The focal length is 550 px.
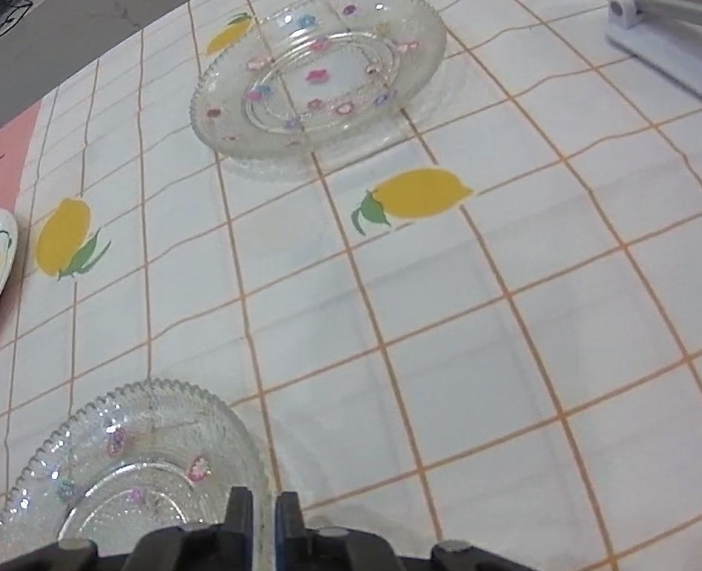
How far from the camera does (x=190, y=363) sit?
0.23 m

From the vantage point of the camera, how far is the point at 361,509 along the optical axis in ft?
0.56

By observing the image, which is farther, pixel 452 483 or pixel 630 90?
pixel 630 90

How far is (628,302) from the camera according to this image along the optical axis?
18.0 centimetres

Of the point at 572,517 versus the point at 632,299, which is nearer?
the point at 572,517

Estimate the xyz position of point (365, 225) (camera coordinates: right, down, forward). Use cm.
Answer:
(0.7, -2.5, 23.5)

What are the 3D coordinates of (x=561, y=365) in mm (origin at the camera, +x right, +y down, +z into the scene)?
(71, 25, 176)

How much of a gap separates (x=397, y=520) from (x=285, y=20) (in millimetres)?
307

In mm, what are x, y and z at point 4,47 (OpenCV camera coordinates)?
(-896, -698, 1201)

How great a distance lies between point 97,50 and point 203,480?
4.957ft

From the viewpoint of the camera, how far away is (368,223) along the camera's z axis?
0.23 metres

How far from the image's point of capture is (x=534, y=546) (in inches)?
5.85

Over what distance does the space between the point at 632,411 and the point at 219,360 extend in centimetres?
16.0

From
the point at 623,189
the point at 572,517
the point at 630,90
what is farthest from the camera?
the point at 630,90

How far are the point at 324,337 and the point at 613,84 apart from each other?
7.23 inches

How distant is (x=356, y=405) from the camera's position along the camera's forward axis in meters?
0.19

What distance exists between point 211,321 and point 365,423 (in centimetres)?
8.7

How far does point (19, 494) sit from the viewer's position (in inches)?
7.09

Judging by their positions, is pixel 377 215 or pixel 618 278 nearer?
pixel 618 278

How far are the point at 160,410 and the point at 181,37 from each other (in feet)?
1.12

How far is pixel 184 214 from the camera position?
0.28m

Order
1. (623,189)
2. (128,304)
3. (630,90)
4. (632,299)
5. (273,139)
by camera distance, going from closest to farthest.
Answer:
(632,299) < (623,189) < (630,90) < (128,304) < (273,139)

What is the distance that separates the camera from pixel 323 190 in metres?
0.26
